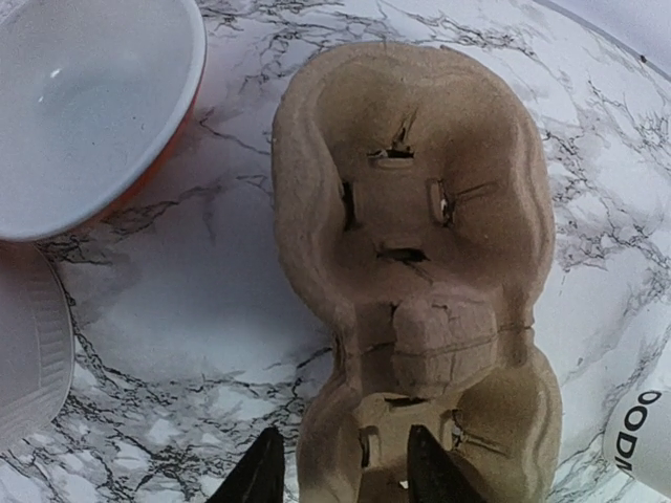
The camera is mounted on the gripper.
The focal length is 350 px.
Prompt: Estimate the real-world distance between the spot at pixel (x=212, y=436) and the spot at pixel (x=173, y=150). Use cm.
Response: ~13.3 centimetres

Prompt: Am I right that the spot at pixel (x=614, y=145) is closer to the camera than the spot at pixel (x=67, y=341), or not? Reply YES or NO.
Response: NO

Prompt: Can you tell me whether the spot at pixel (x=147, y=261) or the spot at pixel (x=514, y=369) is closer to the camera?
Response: Should be the spot at pixel (x=514, y=369).

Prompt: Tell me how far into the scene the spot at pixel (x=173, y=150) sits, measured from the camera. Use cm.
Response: The camera is 14.7 centimetres from the spot at pixel (x=173, y=150).

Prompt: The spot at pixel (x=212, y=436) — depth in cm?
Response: It's 14.1 centimetres away.

